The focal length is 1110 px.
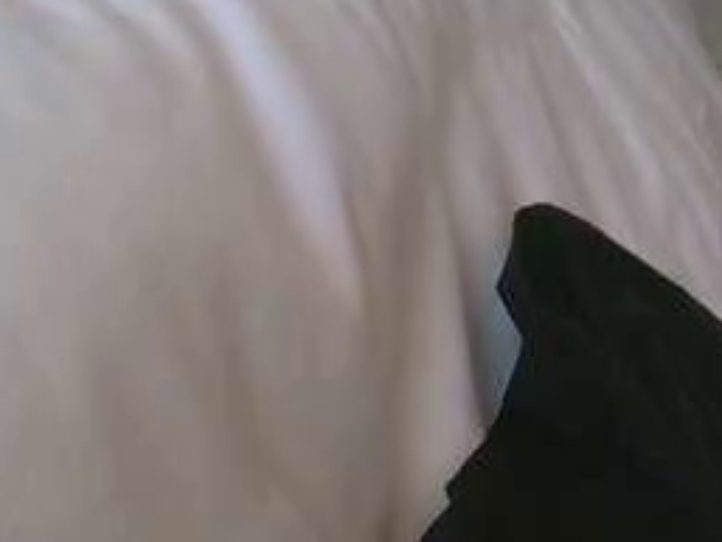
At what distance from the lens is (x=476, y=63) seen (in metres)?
0.431

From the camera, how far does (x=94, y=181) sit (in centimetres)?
18.6

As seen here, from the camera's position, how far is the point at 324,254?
0.233 m

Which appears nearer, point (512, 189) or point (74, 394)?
point (74, 394)

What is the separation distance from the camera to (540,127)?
0.451m

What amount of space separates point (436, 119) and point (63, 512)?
244 mm

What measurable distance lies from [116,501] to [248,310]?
0.058m

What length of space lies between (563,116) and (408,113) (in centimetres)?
22.6

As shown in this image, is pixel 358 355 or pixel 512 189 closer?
pixel 358 355

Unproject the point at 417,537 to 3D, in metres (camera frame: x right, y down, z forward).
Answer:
(0.011, 0.054, 0.220)

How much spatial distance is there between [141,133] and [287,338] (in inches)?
1.85

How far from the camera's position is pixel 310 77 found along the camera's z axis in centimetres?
27.9

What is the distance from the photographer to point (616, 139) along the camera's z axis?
2.014ft

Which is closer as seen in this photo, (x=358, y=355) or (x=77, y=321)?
(x=77, y=321)

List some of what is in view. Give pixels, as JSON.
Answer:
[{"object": "black T-shirt", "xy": [661, 450]}]

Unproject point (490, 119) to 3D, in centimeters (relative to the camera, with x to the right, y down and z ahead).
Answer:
(4.7, -5.5, 40.7)

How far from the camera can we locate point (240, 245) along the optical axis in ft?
0.676

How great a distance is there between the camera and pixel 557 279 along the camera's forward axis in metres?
0.340
